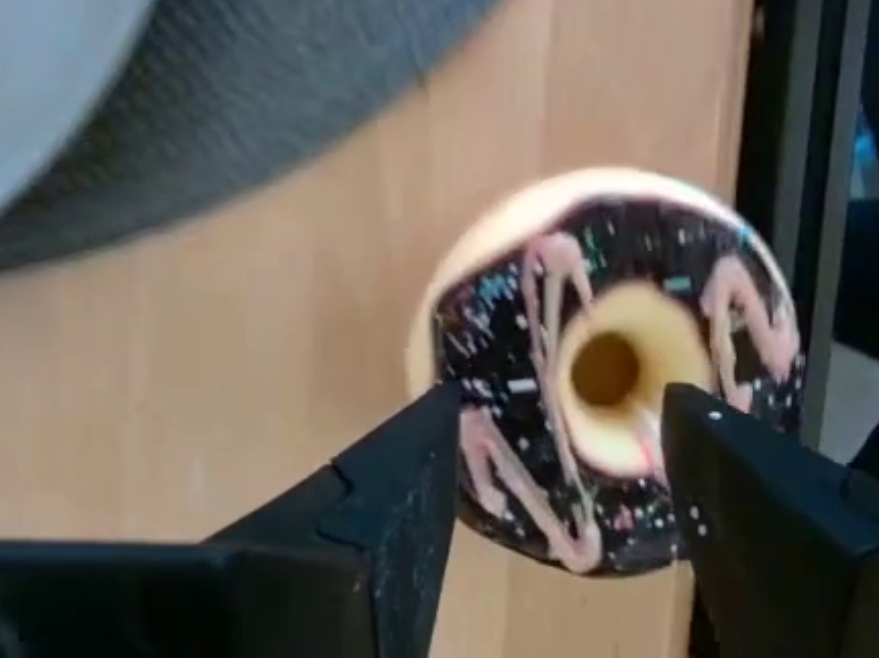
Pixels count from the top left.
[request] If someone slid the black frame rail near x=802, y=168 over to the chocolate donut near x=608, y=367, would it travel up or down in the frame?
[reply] Down
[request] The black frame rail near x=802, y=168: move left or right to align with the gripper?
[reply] Left
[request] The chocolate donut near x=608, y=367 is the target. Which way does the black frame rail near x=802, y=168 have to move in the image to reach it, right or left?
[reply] Left
